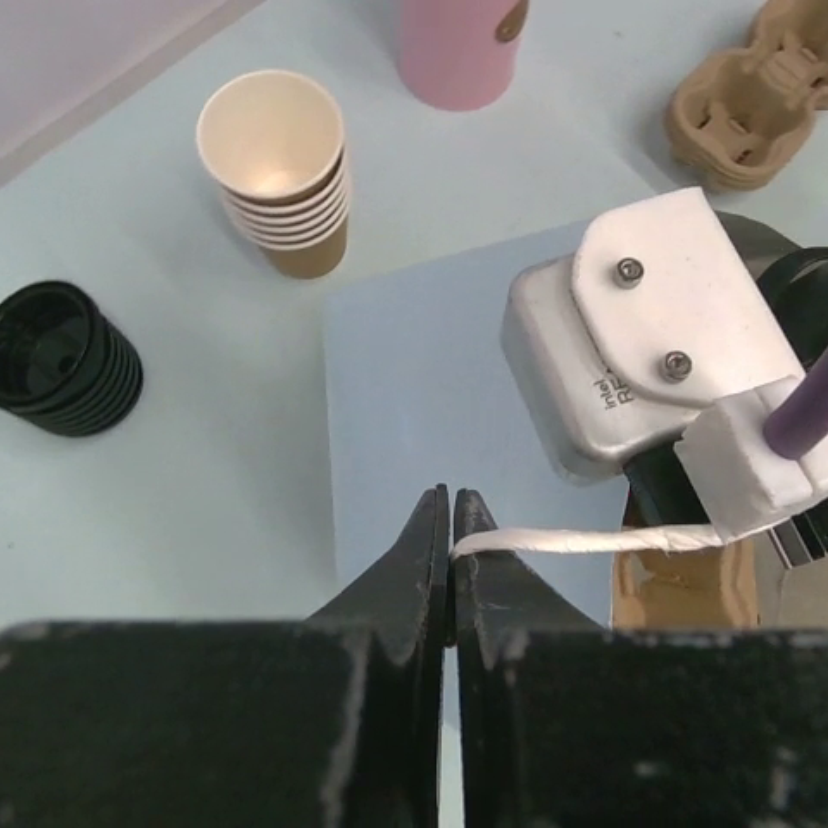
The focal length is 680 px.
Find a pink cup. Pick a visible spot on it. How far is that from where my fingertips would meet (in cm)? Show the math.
Where the fingertips would meet: at (449, 499), depth ≈ 14.9 cm
Pink cup: at (457, 50), depth ≈ 52.5 cm
Forward = object depth - fingertip depth = 52.5 - 14.9 = 37.6 cm
Right of the fingertips ≈ 0.2 cm
Down from the fingertips ≈ -30.7 cm
Total distance = sqrt(forward^2 + right^2 + down^2) = sqrt(37.6^2 + 0.2^2 + (-30.7)^2) = 48.5 cm
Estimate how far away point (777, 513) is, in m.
0.101
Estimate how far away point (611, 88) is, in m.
0.606
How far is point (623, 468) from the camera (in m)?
0.125
